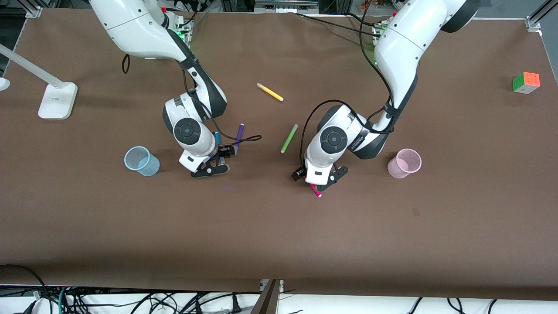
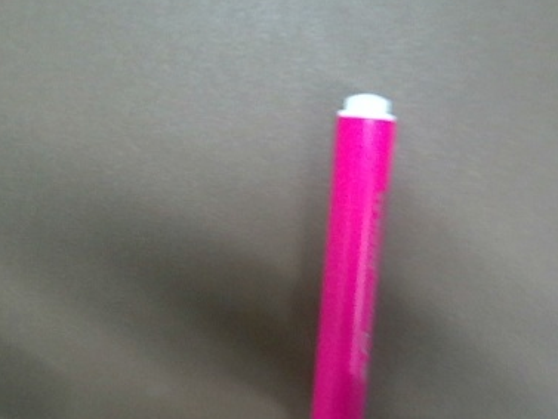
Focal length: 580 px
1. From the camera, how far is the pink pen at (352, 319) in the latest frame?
Roughly 154 mm.
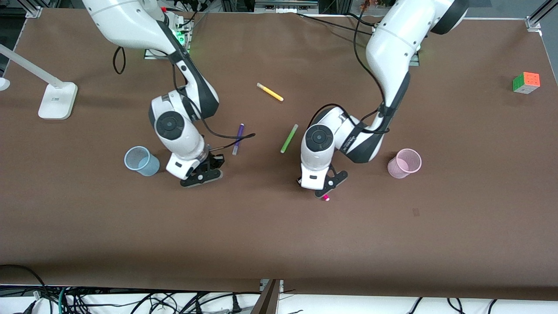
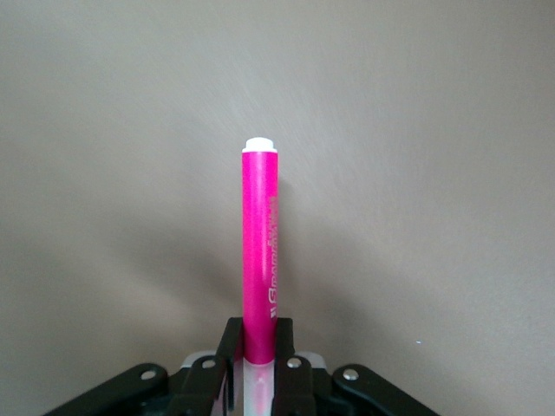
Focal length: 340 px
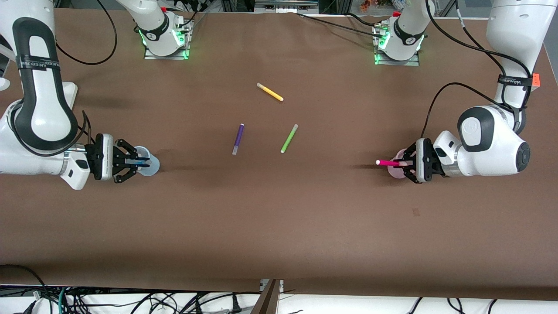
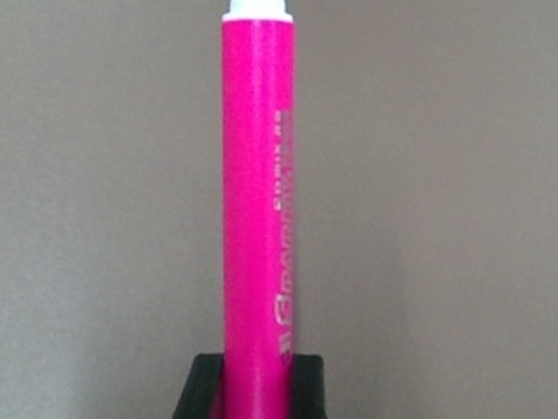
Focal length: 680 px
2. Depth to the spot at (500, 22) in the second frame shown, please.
151 mm or so.
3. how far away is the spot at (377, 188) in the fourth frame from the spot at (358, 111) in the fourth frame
Best guess: 45 mm.
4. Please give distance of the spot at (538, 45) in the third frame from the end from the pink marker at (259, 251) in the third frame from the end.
~193 mm
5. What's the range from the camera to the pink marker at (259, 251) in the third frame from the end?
138 mm.
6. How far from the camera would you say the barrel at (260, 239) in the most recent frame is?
Close to 142 mm.
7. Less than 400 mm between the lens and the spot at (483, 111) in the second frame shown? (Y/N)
Y
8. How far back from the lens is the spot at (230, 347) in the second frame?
It's 165 mm away.
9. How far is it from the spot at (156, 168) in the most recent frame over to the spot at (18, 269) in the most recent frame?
The distance is about 68 mm.
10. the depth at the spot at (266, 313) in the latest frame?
It's about 145 mm away.
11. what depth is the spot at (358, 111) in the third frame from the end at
About 189 mm from the camera.
